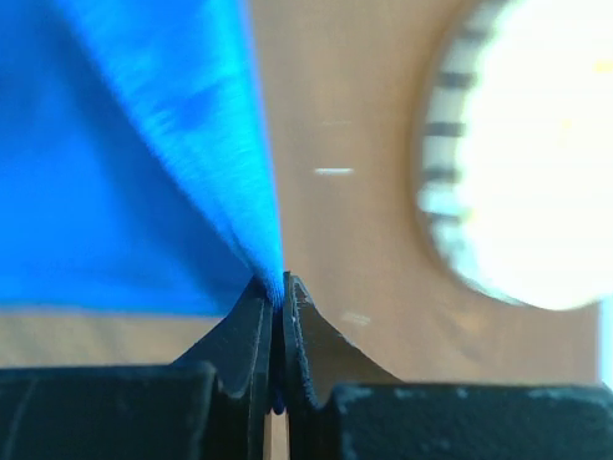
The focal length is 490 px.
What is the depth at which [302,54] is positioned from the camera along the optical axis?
20.5cm

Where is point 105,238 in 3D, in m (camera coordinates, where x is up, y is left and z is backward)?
(-0.003, 0.075, -0.180)

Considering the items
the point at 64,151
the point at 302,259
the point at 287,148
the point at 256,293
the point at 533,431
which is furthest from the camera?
the point at 302,259

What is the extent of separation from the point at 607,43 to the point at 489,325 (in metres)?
0.181

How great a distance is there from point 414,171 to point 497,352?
0.164 metres

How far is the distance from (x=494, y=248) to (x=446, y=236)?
0.026 metres

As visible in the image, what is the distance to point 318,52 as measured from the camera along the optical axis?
20.8 cm

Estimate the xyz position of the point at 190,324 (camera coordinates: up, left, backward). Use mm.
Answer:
(-42, 51, -214)

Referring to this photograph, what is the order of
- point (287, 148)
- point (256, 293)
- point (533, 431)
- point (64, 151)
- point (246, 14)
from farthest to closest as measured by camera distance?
point (287, 148) → point (246, 14) → point (64, 151) → point (256, 293) → point (533, 431)

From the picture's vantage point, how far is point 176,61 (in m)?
0.176

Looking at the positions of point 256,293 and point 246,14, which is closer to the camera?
point 256,293

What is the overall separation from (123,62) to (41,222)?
64mm

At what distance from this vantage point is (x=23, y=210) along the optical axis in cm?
16.5

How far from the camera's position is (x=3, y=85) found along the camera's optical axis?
152 millimetres

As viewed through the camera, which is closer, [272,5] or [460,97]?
[272,5]

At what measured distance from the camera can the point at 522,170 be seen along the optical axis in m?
0.272

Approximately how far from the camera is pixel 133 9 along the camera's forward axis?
0.542ft

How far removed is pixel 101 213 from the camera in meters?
0.177

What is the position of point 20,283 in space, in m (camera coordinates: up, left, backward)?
(-0.020, 0.104, -0.173)

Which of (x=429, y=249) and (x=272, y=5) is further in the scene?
(x=429, y=249)

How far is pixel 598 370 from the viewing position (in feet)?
1.434

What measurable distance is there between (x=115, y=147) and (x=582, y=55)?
0.246 meters

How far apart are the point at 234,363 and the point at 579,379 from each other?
43.2 cm
